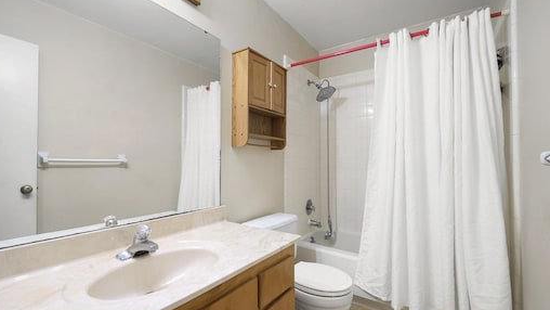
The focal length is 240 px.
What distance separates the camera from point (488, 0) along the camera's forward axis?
6.42 feet

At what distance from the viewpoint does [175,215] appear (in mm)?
1189

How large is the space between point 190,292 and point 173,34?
122cm

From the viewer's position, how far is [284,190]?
2100 mm

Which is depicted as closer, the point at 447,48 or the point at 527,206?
the point at 527,206

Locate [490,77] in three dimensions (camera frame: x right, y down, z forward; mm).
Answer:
(1210, -430, 1444)

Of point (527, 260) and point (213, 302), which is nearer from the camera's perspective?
point (213, 302)

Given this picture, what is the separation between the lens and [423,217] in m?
1.55

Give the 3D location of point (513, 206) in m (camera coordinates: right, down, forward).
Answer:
(1.31, 0.29, 1.38)

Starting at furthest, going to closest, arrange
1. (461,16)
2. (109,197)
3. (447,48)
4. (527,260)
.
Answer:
(461,16) → (447,48) → (527,260) → (109,197)

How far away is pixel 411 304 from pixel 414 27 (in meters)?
2.26

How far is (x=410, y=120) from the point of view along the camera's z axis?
158cm

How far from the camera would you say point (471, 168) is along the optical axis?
4.63ft

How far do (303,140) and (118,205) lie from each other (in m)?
1.72

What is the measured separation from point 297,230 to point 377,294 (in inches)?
28.0

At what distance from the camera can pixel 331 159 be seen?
2656 millimetres

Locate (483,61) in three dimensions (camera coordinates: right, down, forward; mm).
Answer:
(1174, -524, 1454)

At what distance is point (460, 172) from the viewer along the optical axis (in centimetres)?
143

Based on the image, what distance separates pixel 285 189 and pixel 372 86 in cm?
134

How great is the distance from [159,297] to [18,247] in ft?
1.73

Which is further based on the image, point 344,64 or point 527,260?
point 344,64

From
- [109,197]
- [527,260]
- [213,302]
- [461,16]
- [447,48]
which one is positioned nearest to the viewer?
[213,302]

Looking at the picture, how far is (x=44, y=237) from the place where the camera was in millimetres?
781
